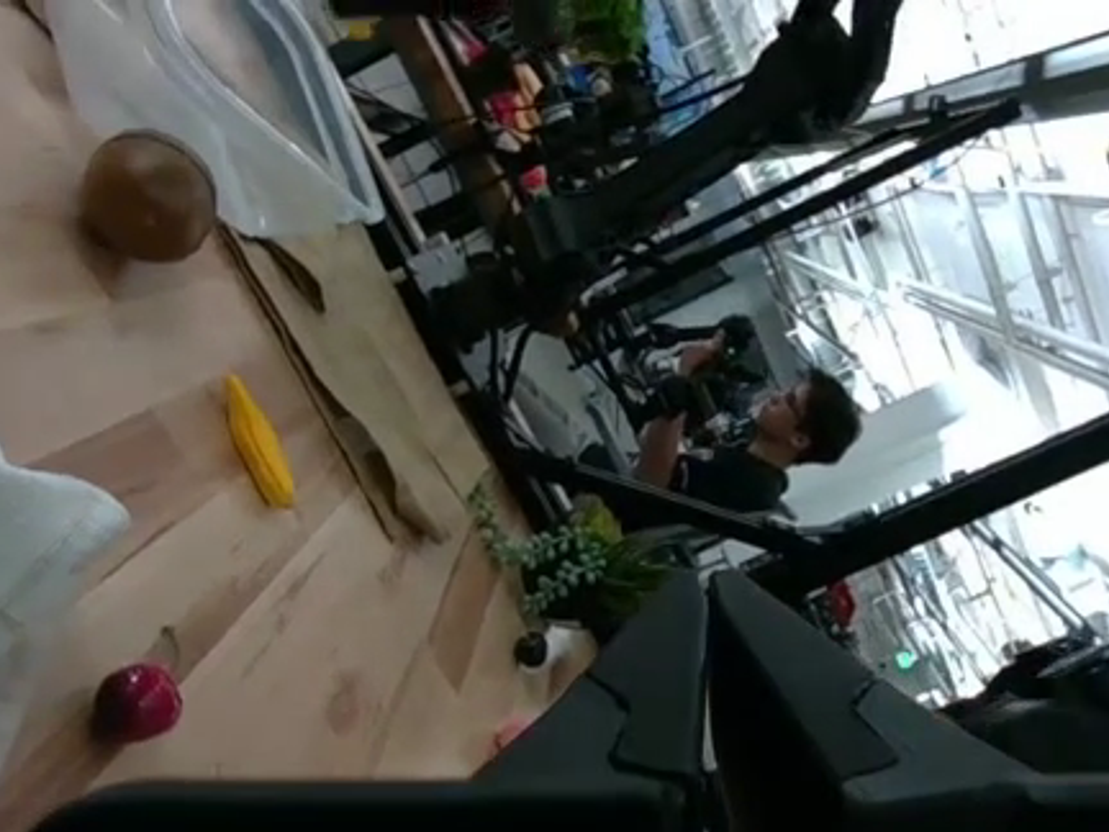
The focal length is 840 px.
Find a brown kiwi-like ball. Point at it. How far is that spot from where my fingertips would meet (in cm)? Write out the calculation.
Where the fingertips would meet: pixel (718, 615), depth ≈ 11.0 cm
Brown kiwi-like ball: pixel (150, 183), depth ≈ 34.8 cm
Ahead = object depth − fingertip depth = 34.8 − 11.0 = 23.8 cm
Right of the fingertips ≈ -21.7 cm
Down from the fingertips ≈ -14.0 cm
Total distance = √(ahead² + right² + down²) = √(23.8² + (-21.7)² + (-14.0)²) = 35.1 cm
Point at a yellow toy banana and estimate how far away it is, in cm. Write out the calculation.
Location: (257, 440)
Opposite edges: (226, 380), (289, 506)
Span in the image = √((289 − 226)² + (506 − 380)²) = 141 px
Actual span ≈ 6.6 cm
Distance from the camera = focal length × actual span / span in the image = 840 × 6.6 / 141 = 39.3 cm
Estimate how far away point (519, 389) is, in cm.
84.1
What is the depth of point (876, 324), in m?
4.778
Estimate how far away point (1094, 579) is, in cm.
429.6
